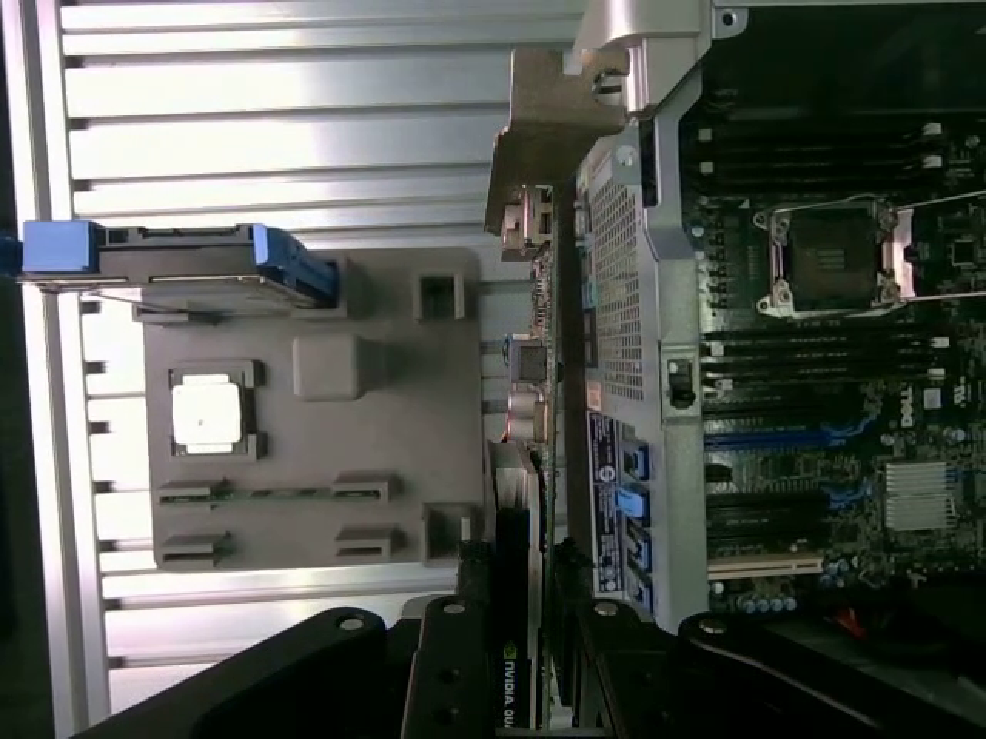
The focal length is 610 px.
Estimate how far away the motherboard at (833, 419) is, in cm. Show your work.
Actual span ≈ 30.6 cm
Edge pixels: (833, 125), (833, 591)
Span in pixels = 591 − 125 = 466 px
Depth = focal length × actual span ÷ span in pixels = 610 × 30.6 ÷ 466 = 40.1 cm
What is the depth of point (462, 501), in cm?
40.4
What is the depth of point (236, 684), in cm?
8.2
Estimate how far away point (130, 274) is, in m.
0.245
